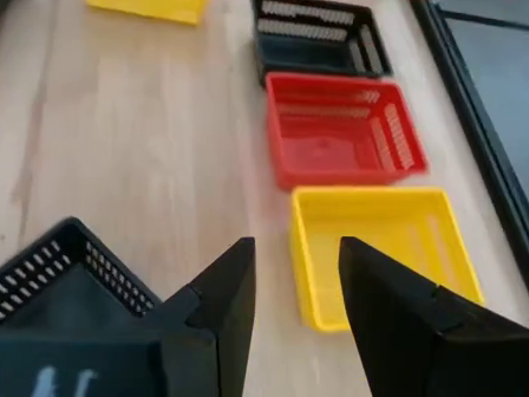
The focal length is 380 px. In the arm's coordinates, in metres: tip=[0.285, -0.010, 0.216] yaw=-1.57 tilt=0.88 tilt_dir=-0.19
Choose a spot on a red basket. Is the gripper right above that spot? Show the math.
Red basket: at (340, 125)
Going straight down, the gripper lands at: (209, 343)
Error right in the picture ≈ 0.133 m
Error up in the picture ≈ 0.232 m
Picture right, in the arm's axes = (cos(yaw), sin(yaw)) = (cos(-1.57), sin(-1.57)) = (0.001, -1.000)
Picture up, in the arm's axes = (-sin(yaw), cos(yaw)) = (1.000, 0.001)
Move = error right · picture right + error up · picture up = 0.133 · (0.001, -1.000) + 0.232 · (1.000, 0.001) = (0.232, -0.133) m
Goal = tip + move = (0.285, -0.010) + (0.232, -0.133) = (0.517, -0.143) m
Distance to move = √(0.232² + (-0.133)²) = 0.267 m
Lined up (within 0.02 m)? 0.267 ≥ 0.02, so no
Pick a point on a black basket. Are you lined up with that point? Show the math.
Black basket: at (318, 31)
Going straight down, the gripper lands at: (209, 343)
Error right in the picture ≈ 0.110 m
Error up in the picture ≈ 0.362 m
Picture right, in the arm's axes = (cos(yaw), sin(yaw)) = (cos(-1.57), sin(-1.57)) = (0.001, -1.000)
Picture up, in the arm's axes = (-sin(yaw), cos(yaw)) = (1.000, 0.001)
Move = error right · picture right + error up · picture up = 0.110 · (0.001, -1.000) + 0.362 · (1.000, 0.001) = (0.362, -0.110) m
Goal = tip + move = (0.285, -0.010) + (0.362, -0.110) = (0.647, -0.120) m
Distance to move = √(0.362² + (-0.110)²) = 0.378 m
Lined up (within 0.02 m)? 0.378 ≥ 0.02, so no
